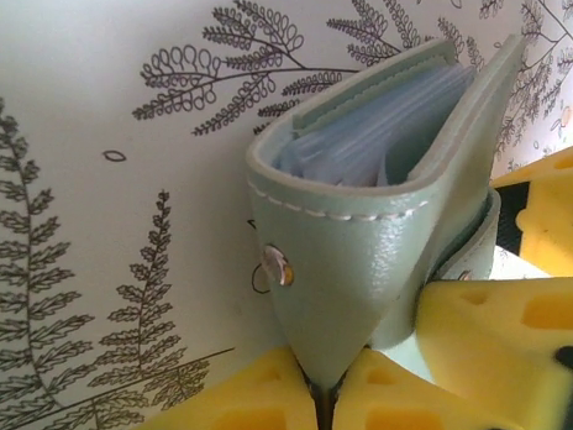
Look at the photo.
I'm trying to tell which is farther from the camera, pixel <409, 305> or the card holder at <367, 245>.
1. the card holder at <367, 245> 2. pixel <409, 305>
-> 2
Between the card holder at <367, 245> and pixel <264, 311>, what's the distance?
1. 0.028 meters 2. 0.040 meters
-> 2
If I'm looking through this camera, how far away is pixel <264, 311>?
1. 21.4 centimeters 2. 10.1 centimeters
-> 2
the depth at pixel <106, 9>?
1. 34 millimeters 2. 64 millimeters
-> 2
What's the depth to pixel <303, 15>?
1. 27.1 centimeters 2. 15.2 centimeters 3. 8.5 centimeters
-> 3
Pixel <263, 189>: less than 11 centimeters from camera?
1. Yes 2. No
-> 1
